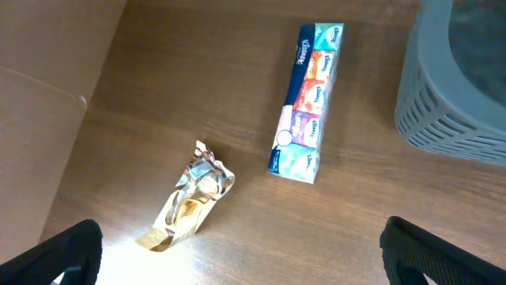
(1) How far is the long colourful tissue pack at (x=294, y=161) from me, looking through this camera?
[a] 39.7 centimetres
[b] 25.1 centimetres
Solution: [a] 39.7 centimetres
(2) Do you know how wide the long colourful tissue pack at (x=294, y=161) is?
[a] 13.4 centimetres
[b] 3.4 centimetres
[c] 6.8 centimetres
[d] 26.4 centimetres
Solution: [c] 6.8 centimetres
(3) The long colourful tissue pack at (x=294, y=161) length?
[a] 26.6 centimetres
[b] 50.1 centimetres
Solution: [a] 26.6 centimetres
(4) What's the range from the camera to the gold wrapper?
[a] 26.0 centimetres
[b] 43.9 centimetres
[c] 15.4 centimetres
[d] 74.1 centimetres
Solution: [b] 43.9 centimetres
